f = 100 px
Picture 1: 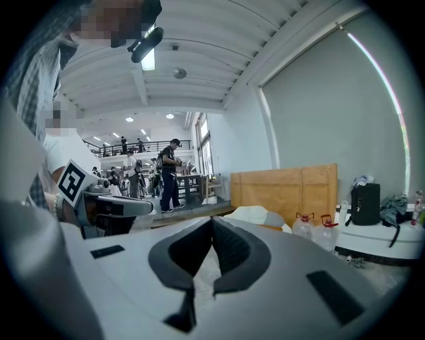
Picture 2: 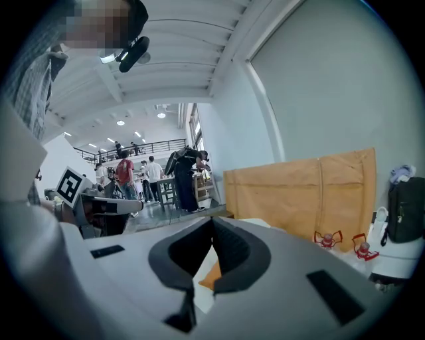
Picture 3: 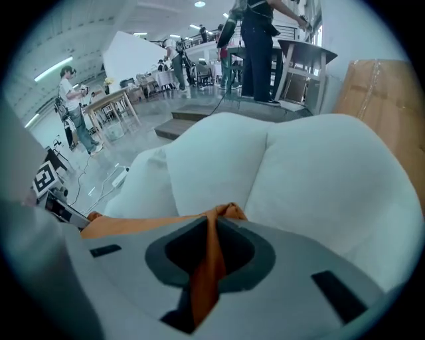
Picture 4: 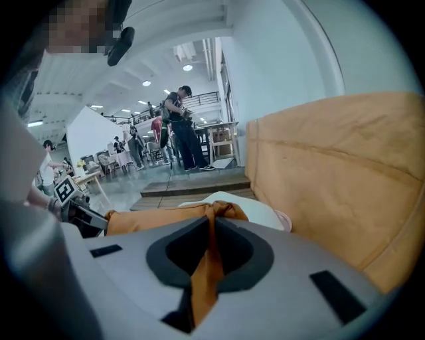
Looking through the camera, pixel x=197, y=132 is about 204 centimetres away.
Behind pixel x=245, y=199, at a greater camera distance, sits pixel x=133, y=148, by 202 centimetres.
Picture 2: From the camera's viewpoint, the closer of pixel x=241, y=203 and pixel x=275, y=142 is pixel x=275, y=142.
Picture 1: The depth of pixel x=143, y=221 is 170 centimetres.
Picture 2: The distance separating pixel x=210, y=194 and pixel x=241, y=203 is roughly 134 centimetres.
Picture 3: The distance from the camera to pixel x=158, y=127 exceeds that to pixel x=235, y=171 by 96 centimetres.
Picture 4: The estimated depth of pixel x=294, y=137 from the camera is 50 centimetres.
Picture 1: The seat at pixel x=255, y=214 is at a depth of 117 centimetres.
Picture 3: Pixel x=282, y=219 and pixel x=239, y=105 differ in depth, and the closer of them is pixel x=282, y=219.
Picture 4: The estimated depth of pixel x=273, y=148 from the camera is 76 centimetres.
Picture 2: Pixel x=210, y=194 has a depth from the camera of 274 centimetres.
